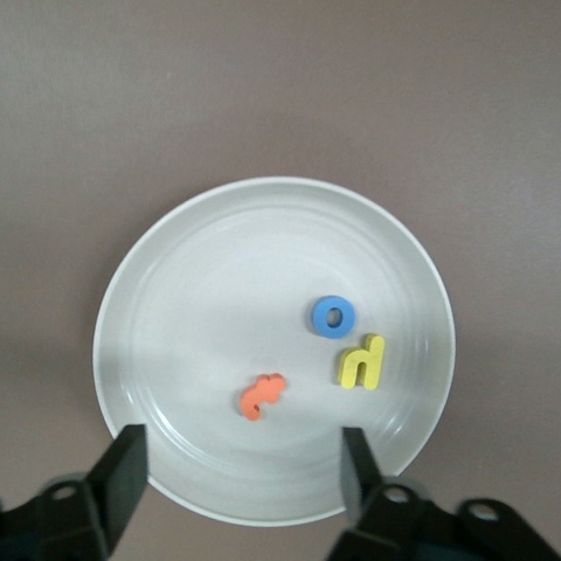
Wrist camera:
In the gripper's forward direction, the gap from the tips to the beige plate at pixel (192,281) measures 0.10m.
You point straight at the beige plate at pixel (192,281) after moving 0.04m to the left and 0.05m up.
